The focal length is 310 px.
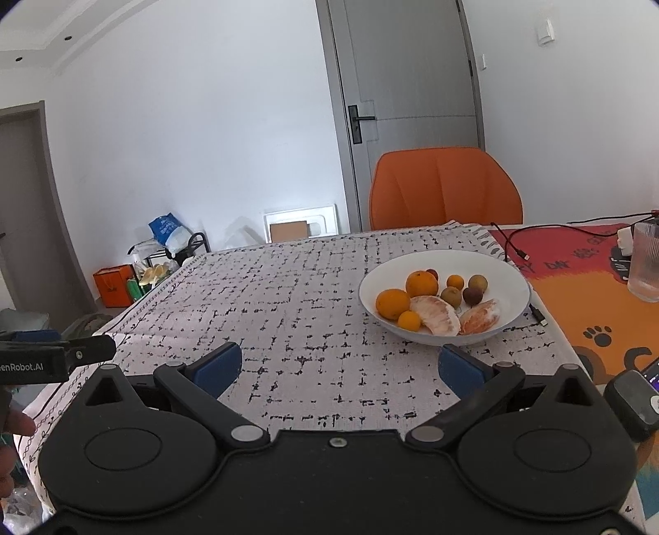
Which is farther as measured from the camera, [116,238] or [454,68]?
[116,238]

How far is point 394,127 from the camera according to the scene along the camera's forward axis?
1.62 metres

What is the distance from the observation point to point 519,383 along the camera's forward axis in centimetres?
7.3

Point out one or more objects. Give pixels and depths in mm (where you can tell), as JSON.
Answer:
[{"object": "orange chair", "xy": [445, 187], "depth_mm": 878}, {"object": "red-orange mat", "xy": [593, 305], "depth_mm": 310}, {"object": "ribbed glass", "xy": [645, 264]}, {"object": "white bowl", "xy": [508, 270], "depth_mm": 354}]

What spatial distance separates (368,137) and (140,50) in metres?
1.84

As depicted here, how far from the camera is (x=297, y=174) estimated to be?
5.902 feet

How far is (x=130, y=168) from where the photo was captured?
6.019 ft

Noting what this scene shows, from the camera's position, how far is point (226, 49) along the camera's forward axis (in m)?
1.47

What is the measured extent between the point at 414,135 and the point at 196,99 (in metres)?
1.41

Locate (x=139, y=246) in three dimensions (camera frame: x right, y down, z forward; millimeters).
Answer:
(-1443, -187, 1883)

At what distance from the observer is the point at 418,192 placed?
2.830 feet

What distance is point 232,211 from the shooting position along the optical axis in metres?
1.93

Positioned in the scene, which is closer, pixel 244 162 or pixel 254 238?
pixel 244 162

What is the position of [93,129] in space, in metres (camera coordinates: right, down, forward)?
(-1.988, -1.157, 1.687)

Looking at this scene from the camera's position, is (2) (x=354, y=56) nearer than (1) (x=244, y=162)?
Yes

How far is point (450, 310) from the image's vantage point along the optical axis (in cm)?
31.5

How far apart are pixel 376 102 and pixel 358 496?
72.80 inches

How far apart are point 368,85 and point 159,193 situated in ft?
5.24
